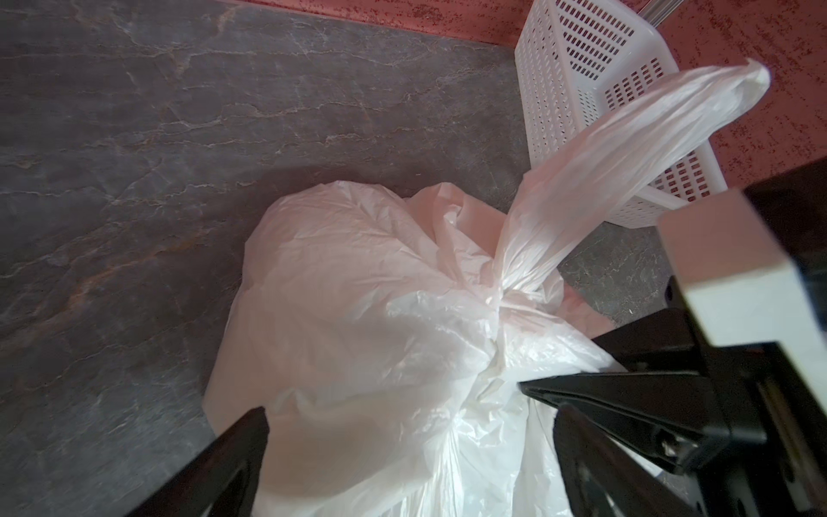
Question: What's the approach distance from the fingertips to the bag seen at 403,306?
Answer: About 0.05 m along the axis.

